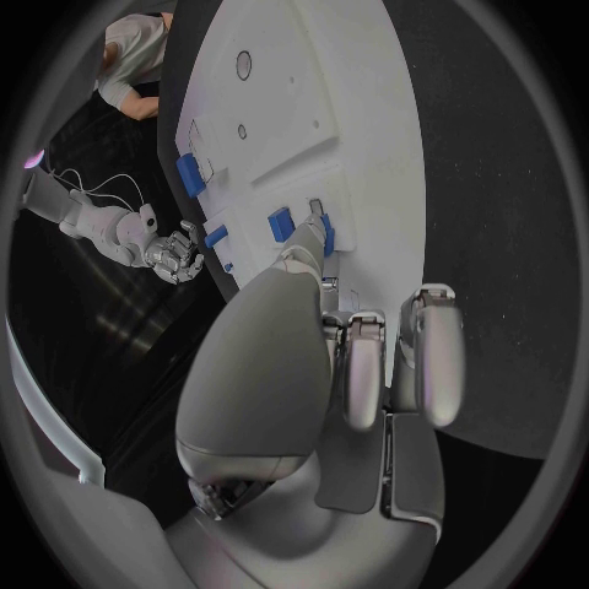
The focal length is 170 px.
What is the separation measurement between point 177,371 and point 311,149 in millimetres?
1115

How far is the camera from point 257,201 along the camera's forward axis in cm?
16.8

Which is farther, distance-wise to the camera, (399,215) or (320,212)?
(320,212)

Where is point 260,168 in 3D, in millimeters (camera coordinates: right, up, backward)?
(-34, 93, -135)

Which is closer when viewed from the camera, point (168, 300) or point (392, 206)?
point (392, 206)

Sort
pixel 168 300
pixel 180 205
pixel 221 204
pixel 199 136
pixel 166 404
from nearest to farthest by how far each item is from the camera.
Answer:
1. pixel 199 136
2. pixel 221 204
3. pixel 180 205
4. pixel 166 404
5. pixel 168 300

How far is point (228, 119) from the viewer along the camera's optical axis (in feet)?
0.404

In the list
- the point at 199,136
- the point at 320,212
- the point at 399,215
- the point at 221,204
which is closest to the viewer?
the point at 399,215

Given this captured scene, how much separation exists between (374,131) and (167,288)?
1.097 metres

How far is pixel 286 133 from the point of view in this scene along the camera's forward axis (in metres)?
0.101

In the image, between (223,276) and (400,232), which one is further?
(223,276)

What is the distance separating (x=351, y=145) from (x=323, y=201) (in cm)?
3.9

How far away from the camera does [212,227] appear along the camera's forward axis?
0.278 meters

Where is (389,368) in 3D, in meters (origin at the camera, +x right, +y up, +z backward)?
(0.108, -0.070, -0.171)

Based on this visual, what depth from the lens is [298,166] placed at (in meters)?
0.119

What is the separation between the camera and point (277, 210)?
0.144m

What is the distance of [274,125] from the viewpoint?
0.336ft

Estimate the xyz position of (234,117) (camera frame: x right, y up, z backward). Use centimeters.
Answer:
(-5.9, 13.5, -11.7)

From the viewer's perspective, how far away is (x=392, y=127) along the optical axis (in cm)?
6.7

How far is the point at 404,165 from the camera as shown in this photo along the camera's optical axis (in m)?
0.075

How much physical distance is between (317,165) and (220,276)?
433mm

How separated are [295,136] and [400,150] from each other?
71 millimetres
